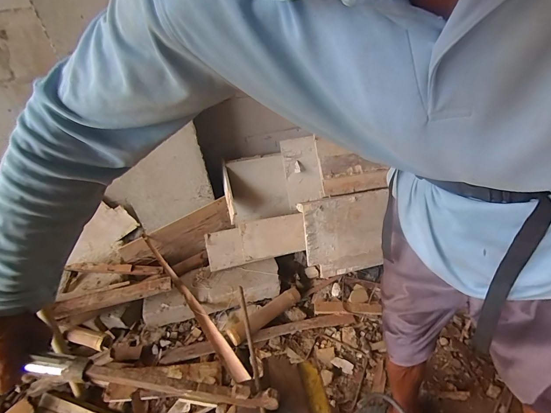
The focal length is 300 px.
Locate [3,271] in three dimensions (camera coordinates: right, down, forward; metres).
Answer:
(-0.320, 0.076, 0.348)

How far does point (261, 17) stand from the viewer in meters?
0.219

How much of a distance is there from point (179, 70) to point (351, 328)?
3.915ft

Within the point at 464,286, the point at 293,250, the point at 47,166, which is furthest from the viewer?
the point at 293,250

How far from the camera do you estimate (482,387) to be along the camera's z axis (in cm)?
103.0

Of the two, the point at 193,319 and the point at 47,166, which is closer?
the point at 47,166

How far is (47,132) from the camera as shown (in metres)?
0.333

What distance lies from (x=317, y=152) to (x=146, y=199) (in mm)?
794

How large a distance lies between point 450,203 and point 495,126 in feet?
0.731

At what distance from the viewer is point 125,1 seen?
0.244 meters

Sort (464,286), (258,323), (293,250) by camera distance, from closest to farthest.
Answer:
(464,286)
(258,323)
(293,250)

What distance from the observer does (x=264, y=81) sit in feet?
0.821

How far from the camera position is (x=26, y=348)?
13.51 inches

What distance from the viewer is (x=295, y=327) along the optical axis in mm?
1218

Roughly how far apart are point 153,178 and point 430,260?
103.9 cm

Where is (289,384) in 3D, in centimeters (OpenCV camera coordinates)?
(1.7, 21.3, 35.3)

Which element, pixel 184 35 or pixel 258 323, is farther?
pixel 258 323

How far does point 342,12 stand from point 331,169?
1208 mm

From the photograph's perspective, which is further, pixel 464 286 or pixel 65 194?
pixel 464 286

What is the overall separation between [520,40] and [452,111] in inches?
2.15

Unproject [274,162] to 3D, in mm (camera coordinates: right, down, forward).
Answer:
(-2, -220, 1470)

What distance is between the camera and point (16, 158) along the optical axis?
1.076 feet

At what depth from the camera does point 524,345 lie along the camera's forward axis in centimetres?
50.2
